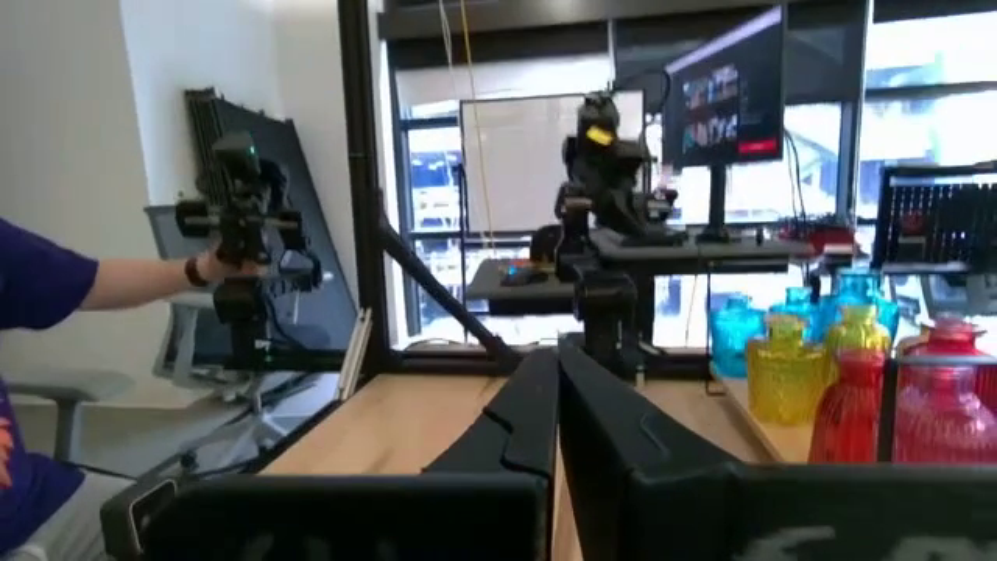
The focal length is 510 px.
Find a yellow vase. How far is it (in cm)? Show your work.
Pixel: (787, 387)
Endpoints: (783, 315), (788, 424)
Apparent span = sqrt((788 - 783)**2 + (424 - 315)**2) = 109 px
Real span ~ 10.7 cm
Distance = focal length * real span / apparent span = 510 * 10.7 / 109 = 50.1 cm
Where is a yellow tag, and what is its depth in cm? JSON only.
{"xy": [600, 137], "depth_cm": 72.1}
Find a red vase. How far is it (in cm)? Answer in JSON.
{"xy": [846, 426], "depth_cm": 35.6}
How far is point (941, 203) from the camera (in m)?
1.962
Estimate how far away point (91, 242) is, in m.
2.571
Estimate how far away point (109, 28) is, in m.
2.410
